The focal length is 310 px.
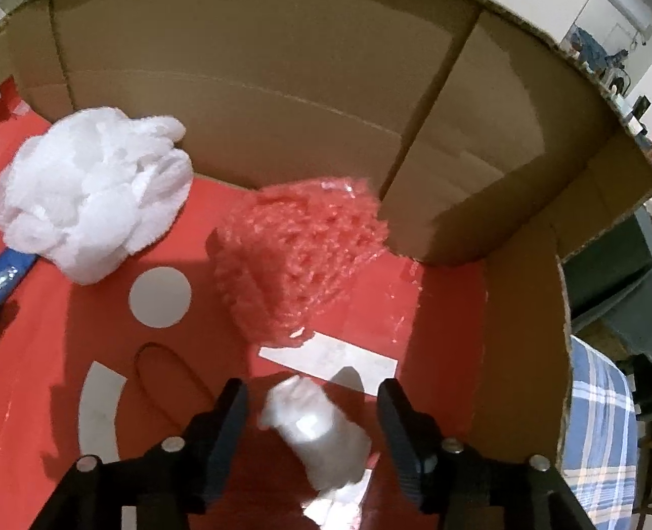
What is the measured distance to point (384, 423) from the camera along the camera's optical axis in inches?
3.98

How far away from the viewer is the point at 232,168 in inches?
6.36

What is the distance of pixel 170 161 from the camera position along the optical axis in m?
0.116

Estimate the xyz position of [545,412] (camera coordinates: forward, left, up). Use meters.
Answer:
(0.074, -0.073, -0.045)

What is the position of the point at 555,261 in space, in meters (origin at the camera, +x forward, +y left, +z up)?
(0.101, -0.093, 0.005)

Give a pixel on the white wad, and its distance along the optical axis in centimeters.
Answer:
(318, 432), 10.2 centimeters

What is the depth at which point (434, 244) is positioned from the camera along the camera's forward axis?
0.161 metres

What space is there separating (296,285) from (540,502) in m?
0.104

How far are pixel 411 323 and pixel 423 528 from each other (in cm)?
10.2

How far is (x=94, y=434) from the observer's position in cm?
9.2

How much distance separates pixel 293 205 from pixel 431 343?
96 millimetres

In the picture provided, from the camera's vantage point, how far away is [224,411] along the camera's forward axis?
8.6cm

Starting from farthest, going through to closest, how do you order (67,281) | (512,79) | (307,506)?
(67,281) > (307,506) > (512,79)

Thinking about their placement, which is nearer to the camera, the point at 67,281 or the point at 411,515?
the point at 411,515

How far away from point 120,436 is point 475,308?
0.179 meters

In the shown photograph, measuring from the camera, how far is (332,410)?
110 mm

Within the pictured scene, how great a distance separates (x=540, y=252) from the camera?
111mm

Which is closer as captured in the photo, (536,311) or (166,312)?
(536,311)
